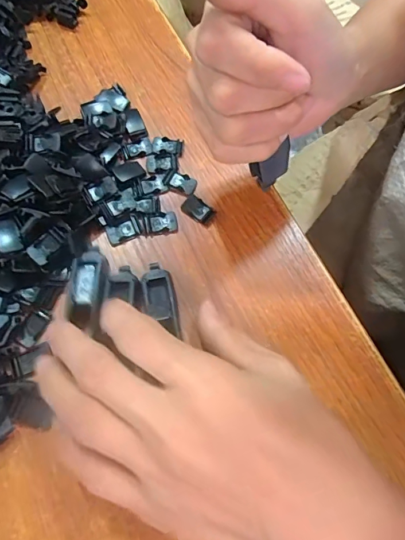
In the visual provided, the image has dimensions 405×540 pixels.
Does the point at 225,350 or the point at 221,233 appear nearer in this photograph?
the point at 225,350

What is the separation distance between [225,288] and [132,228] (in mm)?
66

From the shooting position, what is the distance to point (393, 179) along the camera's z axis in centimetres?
33.1

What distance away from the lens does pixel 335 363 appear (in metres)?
0.232

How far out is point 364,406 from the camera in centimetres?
22.4

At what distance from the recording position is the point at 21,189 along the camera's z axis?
0.238m

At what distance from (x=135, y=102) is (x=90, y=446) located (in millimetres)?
214

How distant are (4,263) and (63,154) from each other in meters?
0.074

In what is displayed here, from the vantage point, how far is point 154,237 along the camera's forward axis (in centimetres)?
25.1

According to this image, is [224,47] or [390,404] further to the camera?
[390,404]

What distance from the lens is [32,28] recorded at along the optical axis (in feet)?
0.980

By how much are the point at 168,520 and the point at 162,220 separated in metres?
0.147

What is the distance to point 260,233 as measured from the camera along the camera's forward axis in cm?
25.2

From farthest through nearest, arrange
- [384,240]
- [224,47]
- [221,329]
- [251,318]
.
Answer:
1. [384,240]
2. [251,318]
3. [221,329]
4. [224,47]

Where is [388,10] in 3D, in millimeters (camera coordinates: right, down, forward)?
(128, -179, 267)

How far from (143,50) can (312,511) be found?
11.61 inches

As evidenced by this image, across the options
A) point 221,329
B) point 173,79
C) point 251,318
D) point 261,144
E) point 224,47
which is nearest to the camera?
point 224,47

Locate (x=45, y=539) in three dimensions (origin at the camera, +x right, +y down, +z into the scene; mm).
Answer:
(-69, 115, 203)

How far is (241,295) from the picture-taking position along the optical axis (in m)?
0.241

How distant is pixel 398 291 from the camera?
15.25 inches

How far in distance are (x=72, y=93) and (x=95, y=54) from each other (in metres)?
0.040

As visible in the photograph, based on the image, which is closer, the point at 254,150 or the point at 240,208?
the point at 254,150

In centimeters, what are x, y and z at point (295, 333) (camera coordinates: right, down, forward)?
(5.1, 3.2, 23.7)
